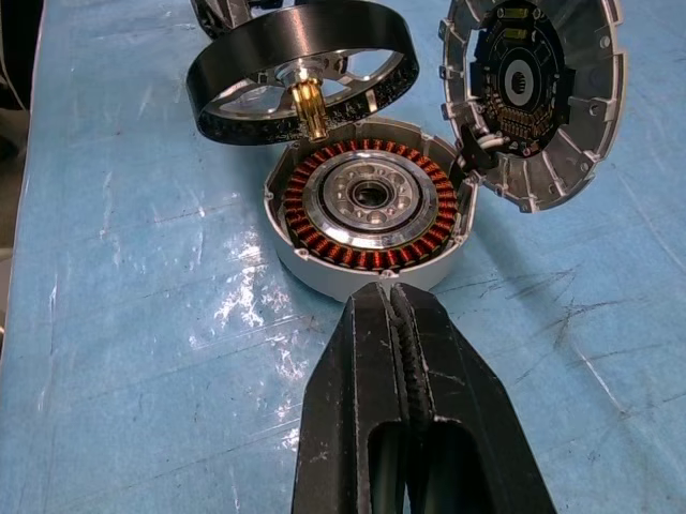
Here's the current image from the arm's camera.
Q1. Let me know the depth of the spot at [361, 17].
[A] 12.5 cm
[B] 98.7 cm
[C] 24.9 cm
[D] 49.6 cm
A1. [A]

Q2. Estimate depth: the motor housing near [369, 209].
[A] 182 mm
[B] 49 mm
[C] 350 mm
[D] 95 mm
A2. [A]

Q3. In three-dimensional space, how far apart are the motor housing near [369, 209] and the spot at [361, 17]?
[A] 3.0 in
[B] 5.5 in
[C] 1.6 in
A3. [A]

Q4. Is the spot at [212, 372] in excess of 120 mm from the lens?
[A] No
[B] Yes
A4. [B]

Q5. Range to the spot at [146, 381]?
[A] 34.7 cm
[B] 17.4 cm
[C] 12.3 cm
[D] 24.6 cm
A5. [B]

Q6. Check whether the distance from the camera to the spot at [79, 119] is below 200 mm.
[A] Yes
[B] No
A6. [B]

